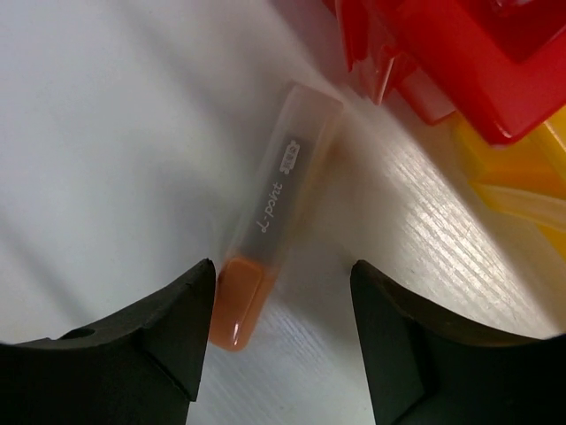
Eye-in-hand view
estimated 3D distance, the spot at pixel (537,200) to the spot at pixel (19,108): 213 mm
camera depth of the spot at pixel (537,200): 87 mm
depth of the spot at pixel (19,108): 166 mm
